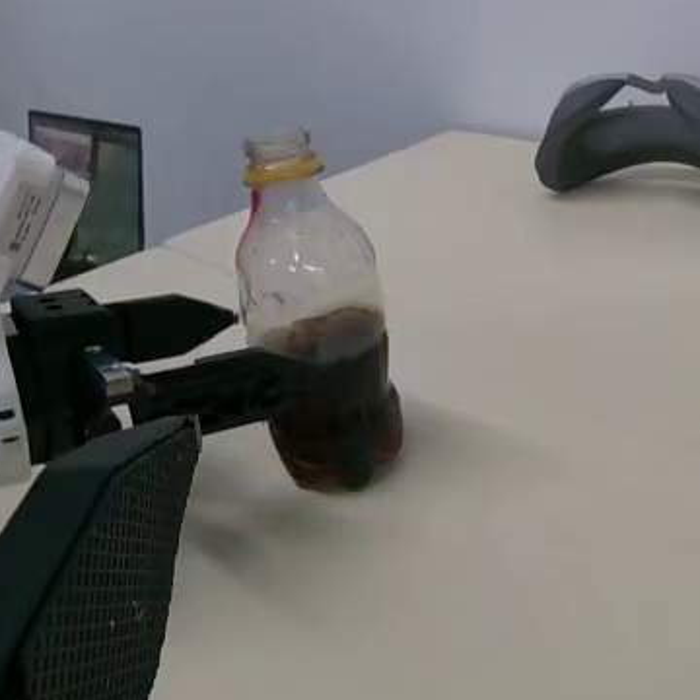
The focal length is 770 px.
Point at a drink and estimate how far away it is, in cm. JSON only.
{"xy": [335, 436], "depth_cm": 31.5}
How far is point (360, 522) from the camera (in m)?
0.323
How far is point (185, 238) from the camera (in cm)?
67.7
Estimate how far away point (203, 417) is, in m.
0.279
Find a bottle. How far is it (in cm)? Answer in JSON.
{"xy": [308, 284], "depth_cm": 28.7}
